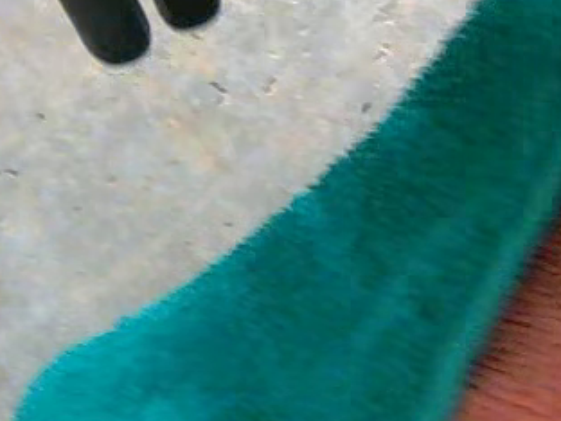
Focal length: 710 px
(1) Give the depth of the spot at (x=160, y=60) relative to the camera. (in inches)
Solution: 17.1 in.
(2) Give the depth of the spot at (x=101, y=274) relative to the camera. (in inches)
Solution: 17.1 in.
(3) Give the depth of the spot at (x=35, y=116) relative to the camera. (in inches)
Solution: 16.6 in.
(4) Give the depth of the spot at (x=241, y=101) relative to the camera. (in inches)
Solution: 17.5 in.
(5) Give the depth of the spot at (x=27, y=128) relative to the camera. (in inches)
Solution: 16.6 in.
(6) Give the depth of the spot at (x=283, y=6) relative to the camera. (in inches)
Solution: 17.6 in.
